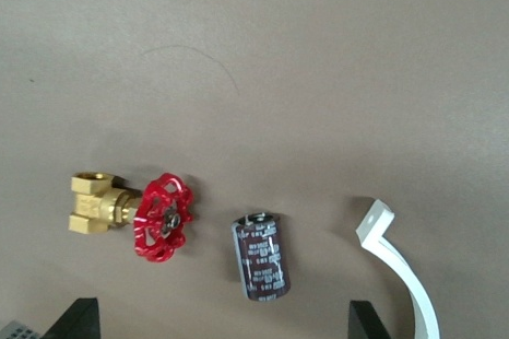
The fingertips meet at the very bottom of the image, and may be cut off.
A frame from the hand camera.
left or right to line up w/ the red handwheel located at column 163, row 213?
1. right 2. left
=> 2
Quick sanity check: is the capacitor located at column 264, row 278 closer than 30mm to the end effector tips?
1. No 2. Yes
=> 1
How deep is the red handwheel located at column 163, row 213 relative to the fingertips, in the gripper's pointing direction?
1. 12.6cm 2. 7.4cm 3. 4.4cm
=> 2
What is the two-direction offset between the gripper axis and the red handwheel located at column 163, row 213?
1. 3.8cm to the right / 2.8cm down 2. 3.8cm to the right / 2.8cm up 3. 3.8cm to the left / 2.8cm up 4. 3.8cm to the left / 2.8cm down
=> 3
